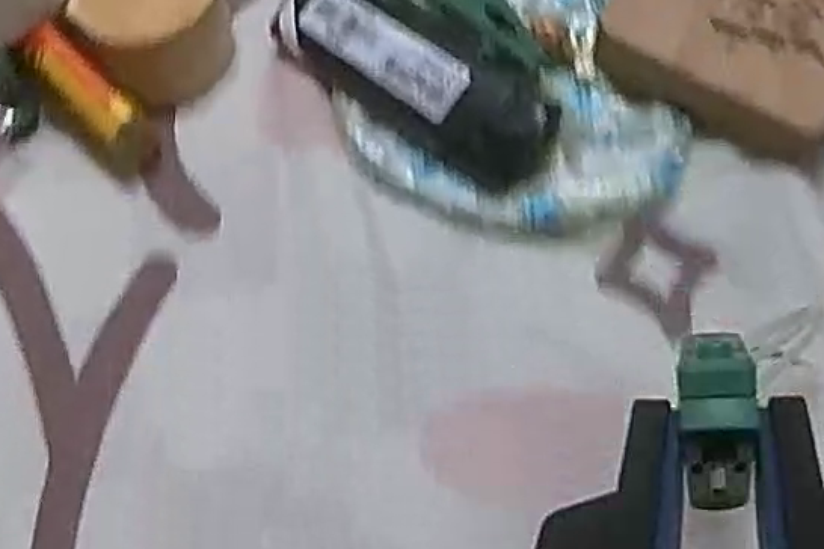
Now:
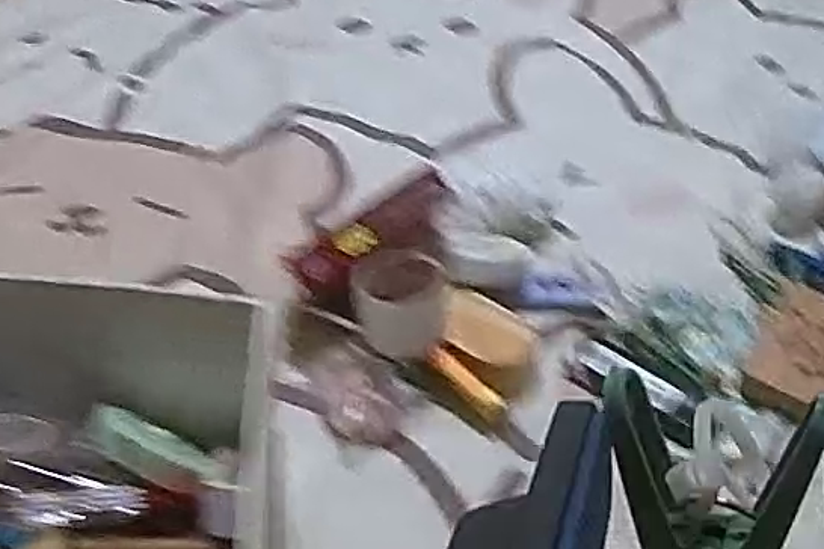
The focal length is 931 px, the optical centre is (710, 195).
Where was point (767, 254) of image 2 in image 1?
out of view
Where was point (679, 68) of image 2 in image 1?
out of view
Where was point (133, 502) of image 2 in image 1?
out of view
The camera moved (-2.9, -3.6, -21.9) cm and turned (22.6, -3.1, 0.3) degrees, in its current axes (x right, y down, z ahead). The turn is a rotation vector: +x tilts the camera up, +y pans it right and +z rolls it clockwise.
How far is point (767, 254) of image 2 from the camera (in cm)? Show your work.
Same point in image 1: out of view, so can't triangulate
Depth ≈ 54.5 cm
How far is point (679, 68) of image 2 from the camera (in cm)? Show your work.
Same point in image 1: out of view, so can't triangulate
Depth ≈ 72.4 cm
